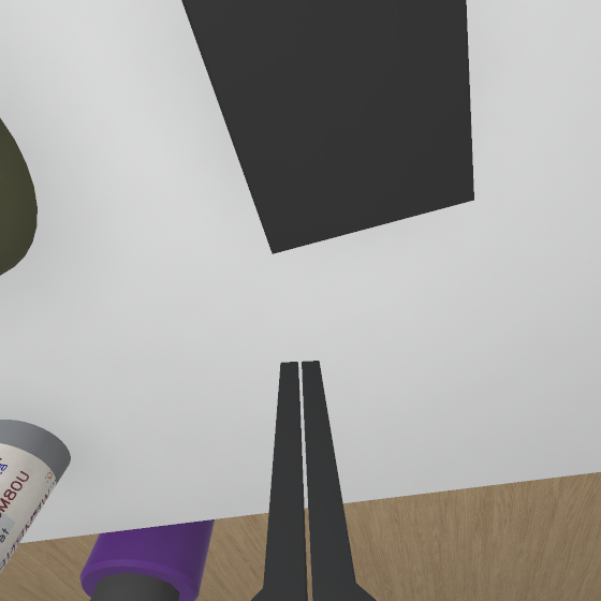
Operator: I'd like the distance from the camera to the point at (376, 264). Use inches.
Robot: Measured from the camera, the point at (376, 264) is 5.8 in away.
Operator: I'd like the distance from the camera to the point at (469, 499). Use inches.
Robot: Measured from the camera, the point at (469, 499) is 51.7 in away.
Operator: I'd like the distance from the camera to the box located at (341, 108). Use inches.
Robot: Measured from the camera, the box located at (341, 108) is 3.1 in away.
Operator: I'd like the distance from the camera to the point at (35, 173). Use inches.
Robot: Measured from the camera, the point at (35, 173) is 5.2 in away.
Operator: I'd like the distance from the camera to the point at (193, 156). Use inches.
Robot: Measured from the camera, the point at (193, 156) is 5.0 in away.
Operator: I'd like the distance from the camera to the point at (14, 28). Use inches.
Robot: Measured from the camera, the point at (14, 28) is 4.3 in away.
